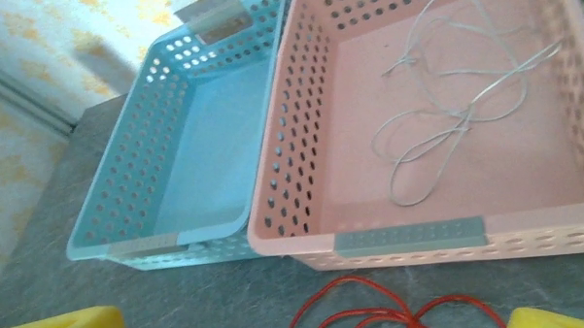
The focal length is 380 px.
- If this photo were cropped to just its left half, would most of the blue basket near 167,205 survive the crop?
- Yes.
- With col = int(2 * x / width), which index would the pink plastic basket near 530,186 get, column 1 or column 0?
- Column 1.
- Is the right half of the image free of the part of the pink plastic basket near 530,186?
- No.
